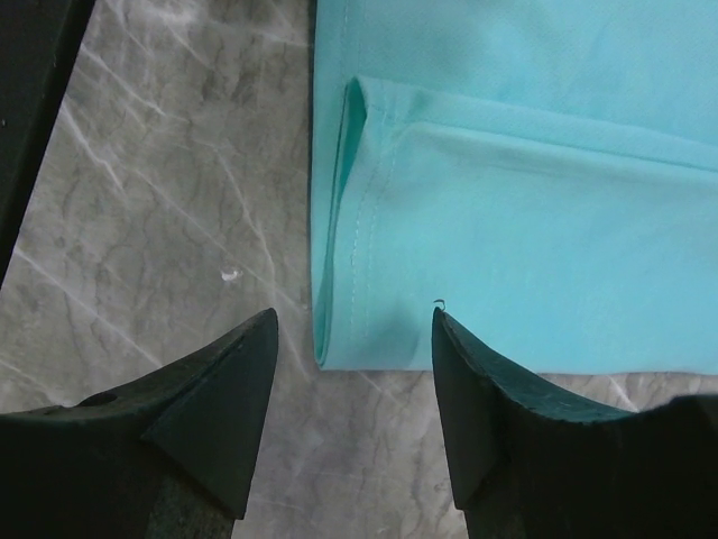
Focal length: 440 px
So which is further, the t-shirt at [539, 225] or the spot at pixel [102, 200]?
the t-shirt at [539, 225]

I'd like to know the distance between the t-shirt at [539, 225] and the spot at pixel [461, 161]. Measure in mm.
approx. 43 millimetres

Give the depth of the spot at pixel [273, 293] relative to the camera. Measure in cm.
approx. 17.3 centimetres

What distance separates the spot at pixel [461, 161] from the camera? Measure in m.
approx. 0.174 metres

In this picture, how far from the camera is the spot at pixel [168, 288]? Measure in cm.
approx. 16.7 centimetres

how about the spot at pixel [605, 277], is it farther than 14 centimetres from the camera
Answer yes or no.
yes

